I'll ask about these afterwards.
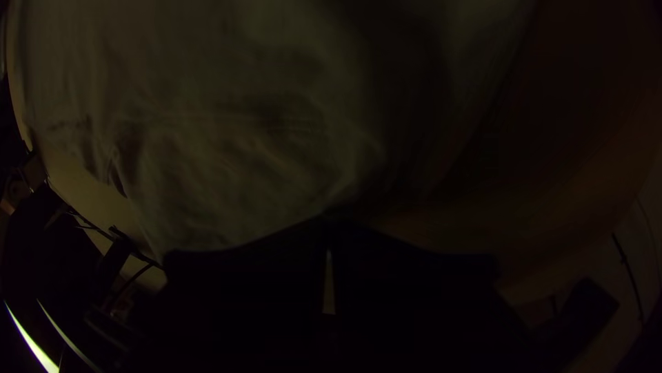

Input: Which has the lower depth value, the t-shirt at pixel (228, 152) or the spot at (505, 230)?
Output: It looks like the t-shirt at pixel (228, 152) is nearer.
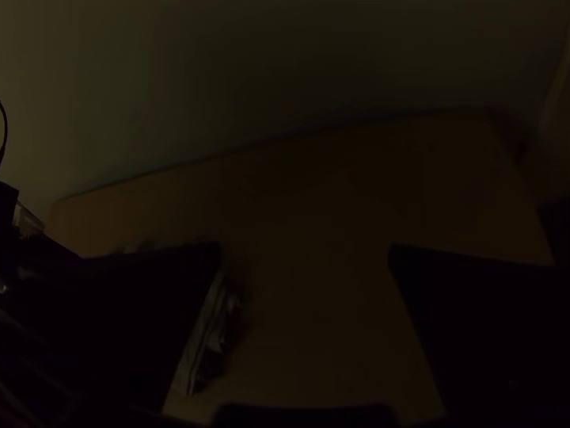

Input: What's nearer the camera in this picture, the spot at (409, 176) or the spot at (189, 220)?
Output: Should be the spot at (409, 176).
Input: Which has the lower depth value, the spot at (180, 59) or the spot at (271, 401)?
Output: The nearer one is the spot at (271, 401).
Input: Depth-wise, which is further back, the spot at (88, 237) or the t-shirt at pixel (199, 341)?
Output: I think the spot at (88, 237).
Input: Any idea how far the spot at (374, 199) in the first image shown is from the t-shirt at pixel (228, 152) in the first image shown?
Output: roughly 0.062 metres
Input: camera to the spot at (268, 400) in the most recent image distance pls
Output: Its depth is about 0.280 metres.
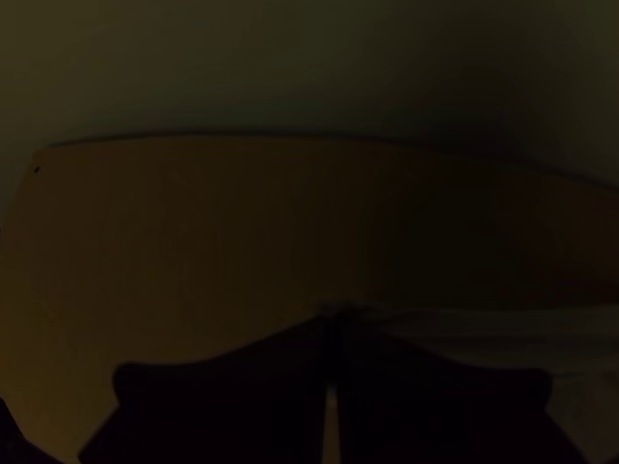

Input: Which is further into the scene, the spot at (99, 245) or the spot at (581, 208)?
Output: The spot at (581, 208) is further away.
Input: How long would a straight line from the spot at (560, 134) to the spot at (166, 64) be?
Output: Somewhere around 0.341 metres.
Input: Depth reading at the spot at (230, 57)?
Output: I'd say 0.184 metres.
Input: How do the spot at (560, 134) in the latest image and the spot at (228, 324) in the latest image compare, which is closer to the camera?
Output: The spot at (228, 324) in the latest image is in front.
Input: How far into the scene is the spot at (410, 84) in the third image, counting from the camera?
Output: The camera is 0.201 metres from the spot at (410, 84) in the third image.
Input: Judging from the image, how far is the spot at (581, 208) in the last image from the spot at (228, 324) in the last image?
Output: ~0.341 metres
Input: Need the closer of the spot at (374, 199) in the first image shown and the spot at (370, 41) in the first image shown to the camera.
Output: The spot at (370, 41) in the first image shown, I think.
